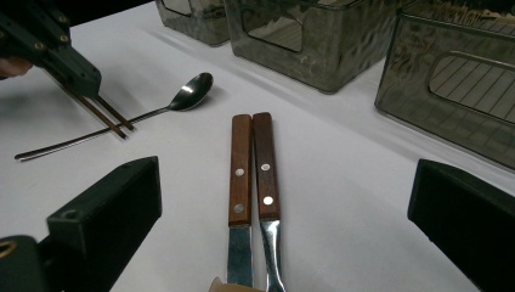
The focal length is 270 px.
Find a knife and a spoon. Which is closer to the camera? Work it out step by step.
Knife: pixel (241, 203), depth: about 16.0 cm
Spoon: pixel (192, 94), depth: about 24.6 cm
Compare the depths: 16.0 < 24.6
Answer: knife
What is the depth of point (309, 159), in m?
0.191
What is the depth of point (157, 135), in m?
0.231
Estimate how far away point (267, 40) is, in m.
0.265
